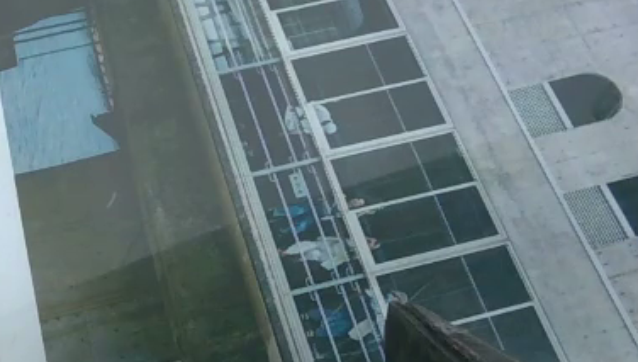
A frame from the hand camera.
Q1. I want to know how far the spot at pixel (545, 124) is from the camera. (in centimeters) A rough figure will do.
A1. Approximately 23 centimeters

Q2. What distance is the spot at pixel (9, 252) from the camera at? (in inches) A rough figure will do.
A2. Approximately 7 inches

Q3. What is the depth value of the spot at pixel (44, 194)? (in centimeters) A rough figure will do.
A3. Approximately 20 centimeters

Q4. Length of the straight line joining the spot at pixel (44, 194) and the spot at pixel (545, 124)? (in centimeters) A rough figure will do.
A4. Approximately 14 centimeters

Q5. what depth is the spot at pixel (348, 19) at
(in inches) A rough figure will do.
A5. Approximately 9 inches

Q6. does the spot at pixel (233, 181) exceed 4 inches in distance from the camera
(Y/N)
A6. Y

